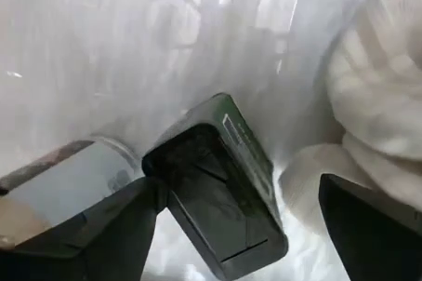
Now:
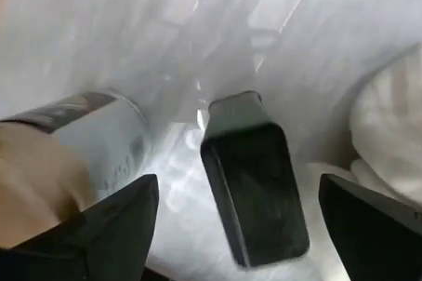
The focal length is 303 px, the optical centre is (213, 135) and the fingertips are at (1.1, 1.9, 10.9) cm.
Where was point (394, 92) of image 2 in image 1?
[366, 47]
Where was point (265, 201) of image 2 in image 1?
[223, 205]
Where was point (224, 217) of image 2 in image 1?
[187, 230]
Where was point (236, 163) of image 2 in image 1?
[177, 175]
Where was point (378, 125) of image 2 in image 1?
[355, 88]
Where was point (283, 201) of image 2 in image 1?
[242, 202]
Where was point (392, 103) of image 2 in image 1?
[368, 59]
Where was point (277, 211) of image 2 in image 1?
[240, 213]
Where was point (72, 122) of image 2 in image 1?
[33, 178]
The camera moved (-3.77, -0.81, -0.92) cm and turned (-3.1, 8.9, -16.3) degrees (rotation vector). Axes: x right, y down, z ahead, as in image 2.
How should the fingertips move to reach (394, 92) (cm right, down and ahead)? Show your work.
In image 1: (366, 47)
Lens distortion: small
With the camera's turn undone = (366, 47) rotated by (3.1, -8.9, 16.3) degrees = (332, 74)
Parallax in x = 332 − 394 = -62 px
Pixels from centre = 332 − 213 = 119 px
Depth = (focal length × move right − pixels from centre × move ahead) ÷ parallax = (303 × (-3.77) − 119 × (-0.92)) ÷ (-62) = (-1142.31 − (-109.48)) ÷ (-62) = -1032.83 ÷ (-62) = 16.7 cm
Right of the camera = (x − centre x) × depth ÷ focal length = (394 − 213) × 16.7 ÷ 303 = 10.0 cm
Down from the camera = (y − centre y) × depth ÷ focal length = (92 − 135) × 16.7 ÷ 303 = -2.4 cm
Offset = (right, down, depth) − fingertips = (10.0, -2.4, 16.7) − (1.1, 1.9, 10.9) = (8.9, -4.3, 5.8) cm
Between the fingers? no
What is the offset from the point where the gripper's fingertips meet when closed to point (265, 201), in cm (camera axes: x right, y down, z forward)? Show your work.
In image 1: (223, 205)
Lens distortion: small
With the camera's turn undone = (223, 205) rotated by (3.1, -8.9, 16.3) degrees = (159, 182)
Parallax in x = 159 − 265 = -106 px
Pixels from centre = 159 − 213 = -54 px
Depth = (focal length × move right − pixels from centre × move ahead) ÷ parallax = (303 × (-3.77) − (-54) × (-0.92)) ÷ (-106) = (-1142.31 − 49.68) ÷ (-106) = -1191.99 ÷ (-106) = 11.2 cm
Right of the camera = (x − centre x) × depth ÷ focal length = (265 − 213) × 11.2 ÷ 303 = 1.9 cm
Down from the camera = (y − centre y) × depth ÷ focal length = (201 − 135) × 11.2 ÷ 303 = 2.4 cm
Offset = (right, down, depth) − fingertips = (1.9, 2.4, 11.2) − (1.1, 1.9, 10.9) = (0.8, 0.5, 0.3) cm
Between the fingers? yes
